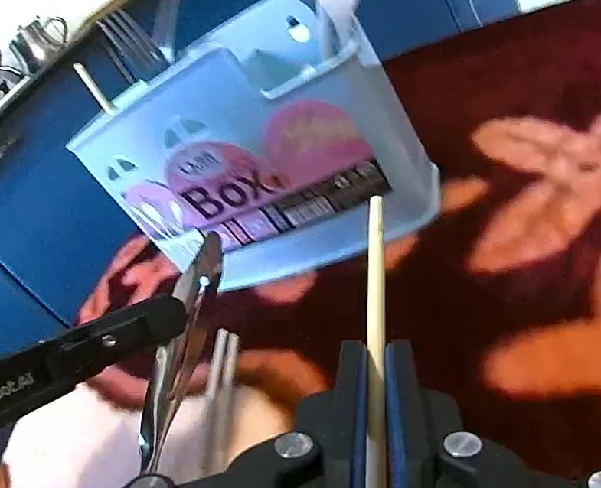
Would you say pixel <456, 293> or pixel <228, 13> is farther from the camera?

pixel <228, 13>

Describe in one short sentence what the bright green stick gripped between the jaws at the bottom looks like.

The stick between the jaws is not bright green but pale yellowish, thin and straight.

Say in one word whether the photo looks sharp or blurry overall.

Blurry

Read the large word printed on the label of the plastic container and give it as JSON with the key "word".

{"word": "Box"}

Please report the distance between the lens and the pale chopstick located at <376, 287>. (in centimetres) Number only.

13.6

